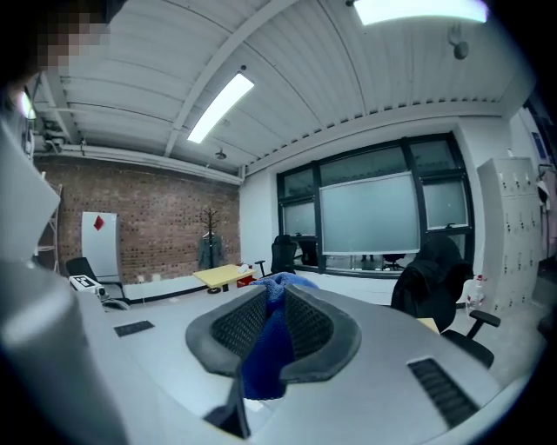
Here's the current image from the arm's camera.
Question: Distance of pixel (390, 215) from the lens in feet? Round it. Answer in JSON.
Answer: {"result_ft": 6}

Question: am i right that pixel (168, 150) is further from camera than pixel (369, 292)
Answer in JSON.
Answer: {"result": true}

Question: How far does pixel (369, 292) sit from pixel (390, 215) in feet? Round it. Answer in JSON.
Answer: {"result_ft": 4}

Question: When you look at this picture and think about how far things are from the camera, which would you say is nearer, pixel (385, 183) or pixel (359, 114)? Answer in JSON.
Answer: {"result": "pixel (359, 114)"}

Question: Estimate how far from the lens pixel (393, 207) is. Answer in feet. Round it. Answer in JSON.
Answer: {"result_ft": 6}

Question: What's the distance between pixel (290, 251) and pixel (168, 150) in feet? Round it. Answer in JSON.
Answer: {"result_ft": 10}

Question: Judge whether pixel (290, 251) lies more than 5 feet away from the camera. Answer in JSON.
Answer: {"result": true}

